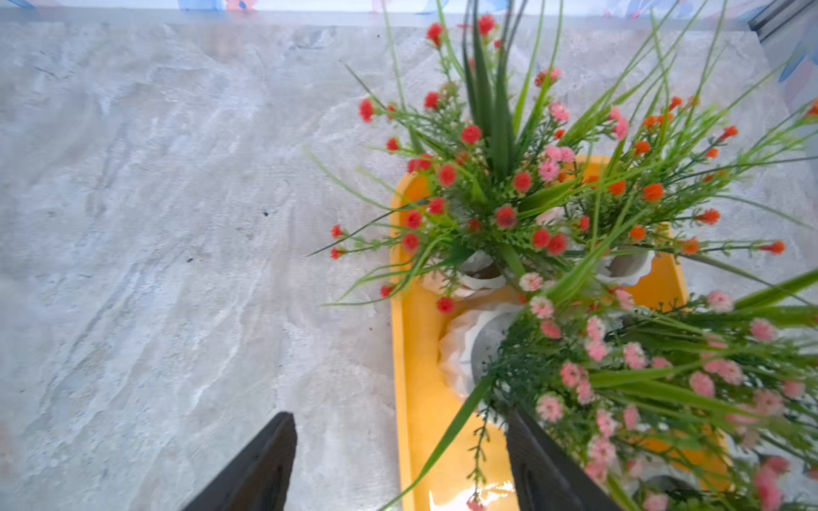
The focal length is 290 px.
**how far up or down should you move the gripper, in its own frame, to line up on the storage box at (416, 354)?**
Go 0.112 m down.

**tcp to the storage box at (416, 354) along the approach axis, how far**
0.145 m along the approach axis.

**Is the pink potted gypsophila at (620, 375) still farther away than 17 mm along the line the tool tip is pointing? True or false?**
true

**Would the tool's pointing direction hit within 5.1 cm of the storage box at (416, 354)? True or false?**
false

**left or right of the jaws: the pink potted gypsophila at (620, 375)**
right

